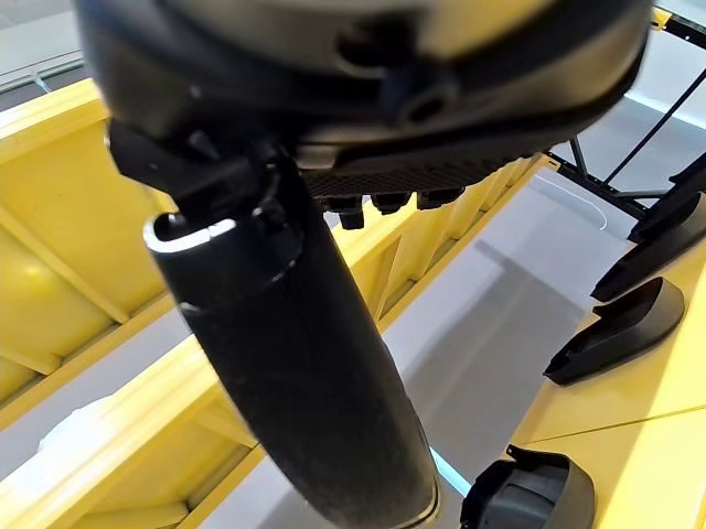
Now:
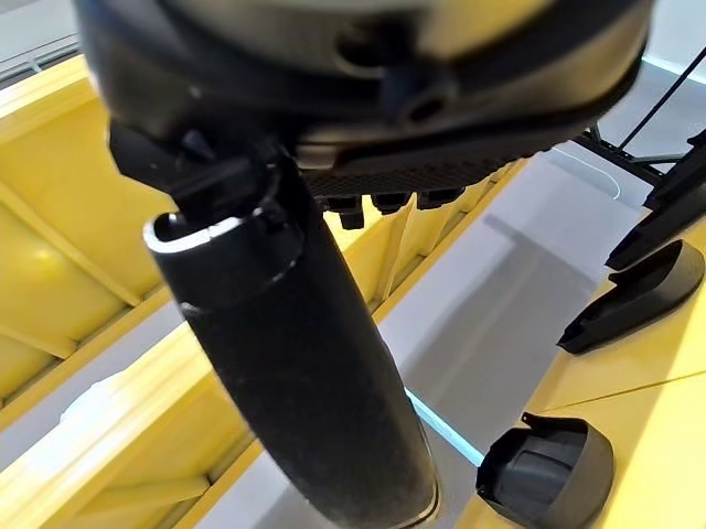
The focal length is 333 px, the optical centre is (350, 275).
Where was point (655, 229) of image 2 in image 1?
[638, 264]
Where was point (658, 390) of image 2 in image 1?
[638, 427]
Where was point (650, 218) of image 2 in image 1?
[634, 252]
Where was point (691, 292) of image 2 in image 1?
[671, 329]
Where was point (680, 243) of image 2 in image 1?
[660, 279]
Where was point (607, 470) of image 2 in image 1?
[588, 507]
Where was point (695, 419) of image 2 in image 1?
[673, 459]
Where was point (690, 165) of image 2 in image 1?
[673, 202]
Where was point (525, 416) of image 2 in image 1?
[510, 448]
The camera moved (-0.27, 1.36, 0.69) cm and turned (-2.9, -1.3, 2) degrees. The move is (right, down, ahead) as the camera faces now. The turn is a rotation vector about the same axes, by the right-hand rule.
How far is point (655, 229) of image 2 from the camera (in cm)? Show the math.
Match in image 1: (638, 264)
Lens distortion: small
Corrected for the turn = (638, 264) rotated by (2.9, 1.3, -2) degrees = (652, 236)
Parallax in y = 236 − 229 = 7 px, too small to triangulate
Depth by eye ≈ 67.5 cm
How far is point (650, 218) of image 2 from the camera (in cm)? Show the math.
Match in image 1: (634, 252)
Lens distortion: small
Corrected for the turn = (634, 252) rotated by (2.9, 1.3, -2) degrees = (648, 224)
Parallax in y = 224 − 218 = 6 px, too small to triangulate
Depth by eye ≈ 69.3 cm
